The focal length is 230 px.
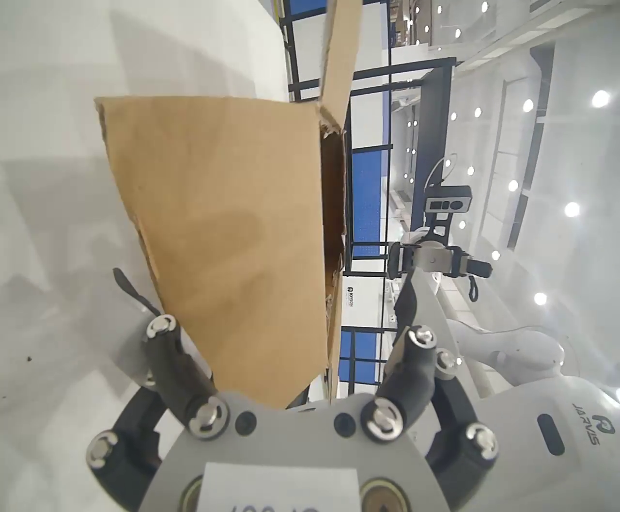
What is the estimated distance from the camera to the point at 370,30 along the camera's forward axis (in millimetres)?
2128

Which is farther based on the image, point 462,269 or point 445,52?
point 445,52

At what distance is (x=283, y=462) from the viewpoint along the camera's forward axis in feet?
0.160

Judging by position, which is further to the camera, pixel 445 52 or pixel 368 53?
pixel 445 52

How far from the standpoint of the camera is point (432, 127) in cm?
81.5

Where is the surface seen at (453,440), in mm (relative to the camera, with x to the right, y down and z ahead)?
(47, 54, 65)

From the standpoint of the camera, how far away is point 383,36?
6.972 ft

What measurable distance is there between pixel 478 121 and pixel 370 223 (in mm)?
4503

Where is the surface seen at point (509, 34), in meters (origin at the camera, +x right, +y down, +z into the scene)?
(3.404, -3.599, 3.196)

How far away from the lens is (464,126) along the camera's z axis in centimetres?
520.6

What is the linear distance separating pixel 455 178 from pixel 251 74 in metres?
6.955

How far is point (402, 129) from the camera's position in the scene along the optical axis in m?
5.336

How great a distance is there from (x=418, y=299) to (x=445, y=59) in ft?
3.047

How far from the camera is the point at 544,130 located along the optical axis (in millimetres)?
3602

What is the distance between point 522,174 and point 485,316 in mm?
3067

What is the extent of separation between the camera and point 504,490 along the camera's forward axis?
30.5cm

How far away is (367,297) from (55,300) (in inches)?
136.76

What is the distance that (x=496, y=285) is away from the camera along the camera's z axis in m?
5.121

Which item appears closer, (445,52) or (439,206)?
(439,206)

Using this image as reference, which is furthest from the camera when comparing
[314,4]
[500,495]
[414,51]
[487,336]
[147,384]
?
[414,51]

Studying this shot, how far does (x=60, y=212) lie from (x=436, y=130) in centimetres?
99.5

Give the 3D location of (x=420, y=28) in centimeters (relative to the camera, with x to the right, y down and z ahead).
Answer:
(236.1, -438.7, 404.7)

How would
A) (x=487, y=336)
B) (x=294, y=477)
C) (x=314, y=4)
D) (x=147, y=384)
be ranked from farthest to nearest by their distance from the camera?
1. (x=314, y=4)
2. (x=487, y=336)
3. (x=147, y=384)
4. (x=294, y=477)
